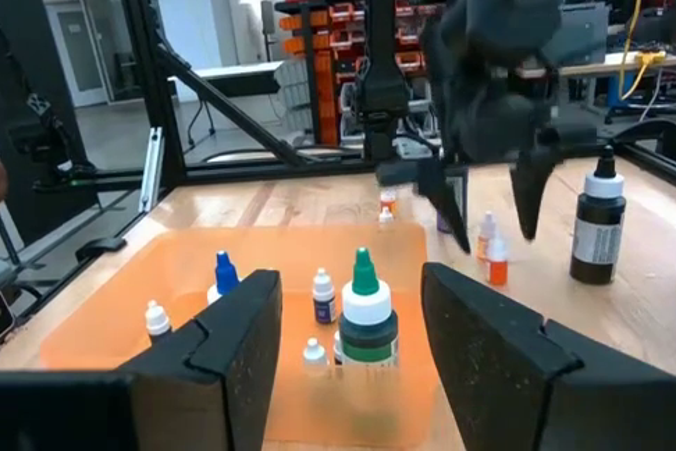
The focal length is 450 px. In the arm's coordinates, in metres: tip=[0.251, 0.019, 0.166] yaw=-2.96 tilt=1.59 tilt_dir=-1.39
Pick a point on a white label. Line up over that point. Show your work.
White label: pixel (596, 237)
Spot straight below the gripper: below the picture
Gap right in the picture ~ 0.221 m
Gap up in the picture ~ 0.251 m
Picture right, in the arm's axes = (cos(yaw), sin(yaw)) = (cos(-2.96), sin(-2.96)) = (-0.984, -0.181)
Picture up, in the arm's axes = (-sin(yaw), cos(yaw)) = (0.181, -0.984)
Move = gap right * picture right + gap up * picture up = 0.221 * (-0.984, -0.181) + 0.251 * (0.181, -0.984) = (-0.172, -0.287) m
Goal = tip + move = (0.251, 0.019) + (-0.172, -0.287) = (0.079, -0.268) m
Length of the move = sqrt((-0.172)**2 + (-0.287)**2) = 0.335 m
Lined up before moving (within 0.02 m)? 0.335 >= 0.02, so no
